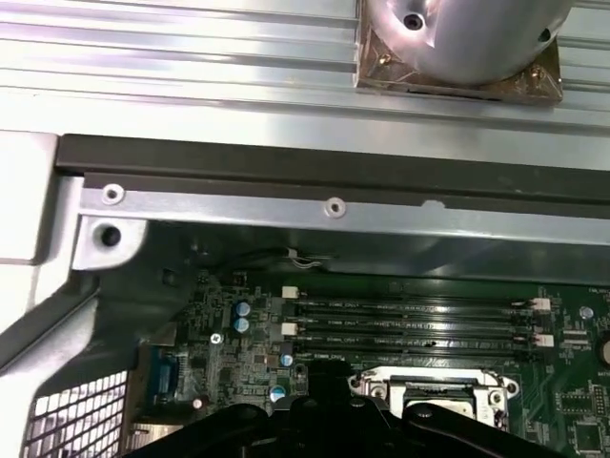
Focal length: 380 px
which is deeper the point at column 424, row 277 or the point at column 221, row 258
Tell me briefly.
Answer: Probably the point at column 424, row 277.
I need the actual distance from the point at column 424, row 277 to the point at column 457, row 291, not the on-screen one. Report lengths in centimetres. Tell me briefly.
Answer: Estimated: 2.4 cm.
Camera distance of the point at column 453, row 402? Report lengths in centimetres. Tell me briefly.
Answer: That's 21.2 cm.
